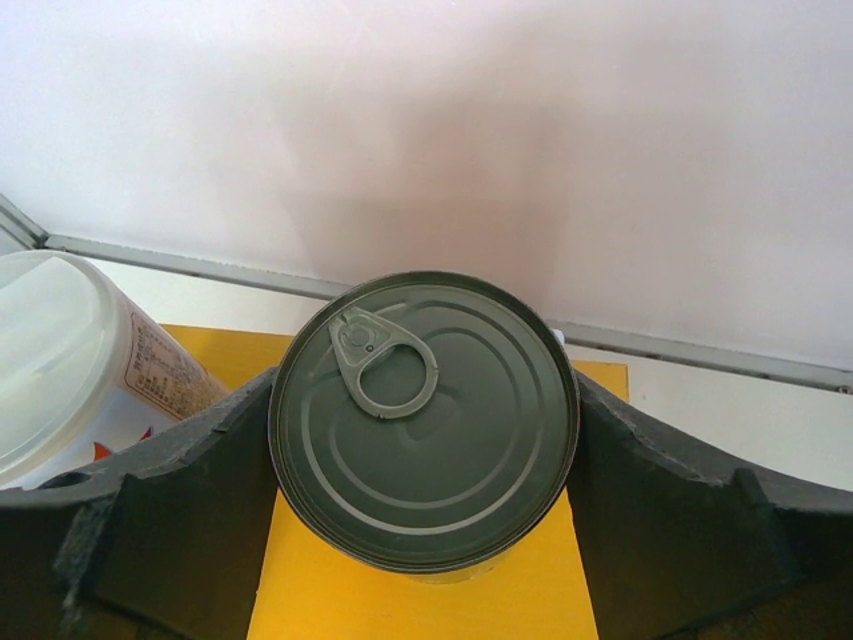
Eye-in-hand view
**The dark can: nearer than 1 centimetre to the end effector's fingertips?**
no

